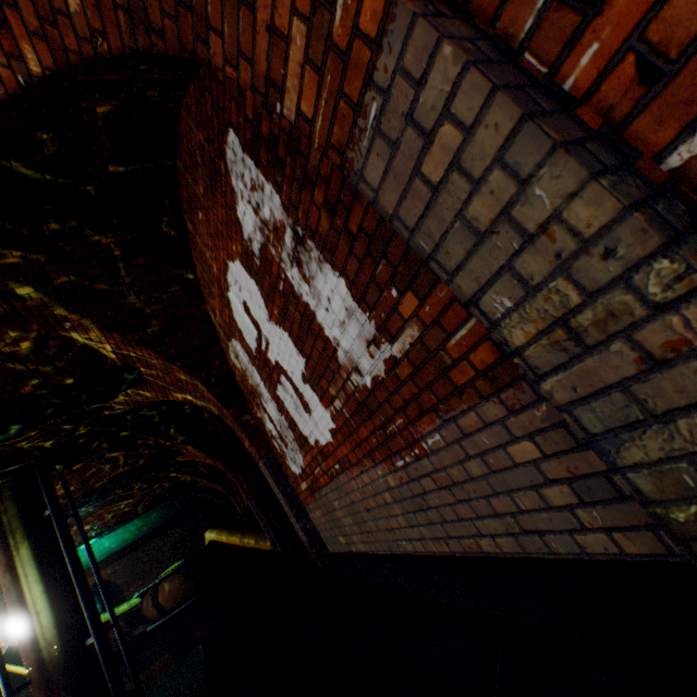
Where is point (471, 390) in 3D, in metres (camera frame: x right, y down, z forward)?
(0.50, 0.17, 1.42)

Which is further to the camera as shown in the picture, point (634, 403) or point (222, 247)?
point (222, 247)

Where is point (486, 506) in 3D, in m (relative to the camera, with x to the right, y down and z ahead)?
(0.64, 0.74, 1.63)

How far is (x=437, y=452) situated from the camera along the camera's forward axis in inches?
70.0

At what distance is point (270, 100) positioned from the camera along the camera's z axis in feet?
4.35

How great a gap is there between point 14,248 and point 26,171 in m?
0.89

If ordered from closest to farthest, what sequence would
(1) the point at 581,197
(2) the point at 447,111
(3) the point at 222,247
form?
(1) the point at 581,197 < (2) the point at 447,111 < (3) the point at 222,247

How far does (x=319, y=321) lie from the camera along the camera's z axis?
7.46 feet

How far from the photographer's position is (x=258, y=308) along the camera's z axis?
316 cm

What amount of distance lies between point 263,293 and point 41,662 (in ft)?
22.1

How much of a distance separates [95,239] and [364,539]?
4063 mm

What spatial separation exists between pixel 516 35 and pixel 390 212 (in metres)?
0.49

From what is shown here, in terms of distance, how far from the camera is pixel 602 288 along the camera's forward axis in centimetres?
73

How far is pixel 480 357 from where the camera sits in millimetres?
1310

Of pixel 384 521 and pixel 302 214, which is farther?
pixel 384 521

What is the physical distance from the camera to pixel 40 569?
5621mm

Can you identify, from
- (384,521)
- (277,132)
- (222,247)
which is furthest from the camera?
(222,247)

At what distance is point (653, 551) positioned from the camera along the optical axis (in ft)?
3.48

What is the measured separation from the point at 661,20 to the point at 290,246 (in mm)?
1843

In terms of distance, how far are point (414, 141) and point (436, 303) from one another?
610 mm

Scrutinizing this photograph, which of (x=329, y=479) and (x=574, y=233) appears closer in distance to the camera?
(x=574, y=233)

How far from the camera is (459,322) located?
133 centimetres

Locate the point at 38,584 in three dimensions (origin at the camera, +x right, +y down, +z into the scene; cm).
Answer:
(-490, 373, 551)
